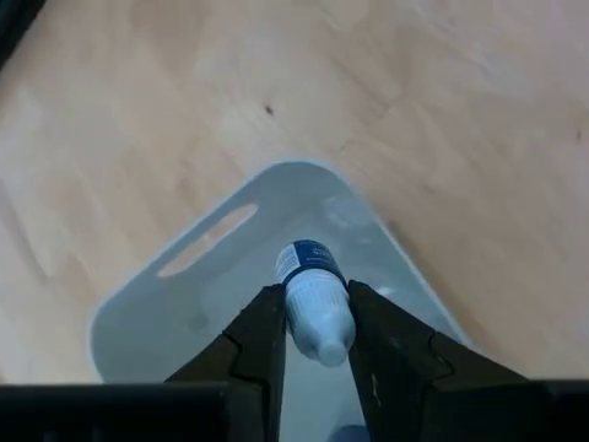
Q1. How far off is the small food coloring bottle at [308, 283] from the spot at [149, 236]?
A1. 19.5 centimetres.

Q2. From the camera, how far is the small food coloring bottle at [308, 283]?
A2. 9.6 centimetres.

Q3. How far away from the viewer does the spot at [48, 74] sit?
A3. 29.0 centimetres.

